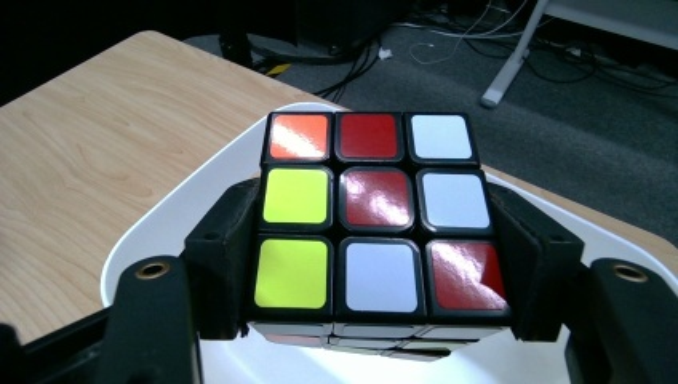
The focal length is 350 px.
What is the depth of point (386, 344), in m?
0.096
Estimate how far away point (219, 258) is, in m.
0.068
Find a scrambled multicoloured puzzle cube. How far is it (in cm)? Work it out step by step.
Pixel: (378, 284)
Opposite edges: (258, 233), (493, 237)
Size in the image = sqrt((493 - 258)^2 + (237 - 233)^2) = 235 px
Actual size: about 5.7 cm
Depth = focal length * actual size / size in the image = 350 * 5.7 / 235 = 8.5 cm
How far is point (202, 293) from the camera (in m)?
0.071
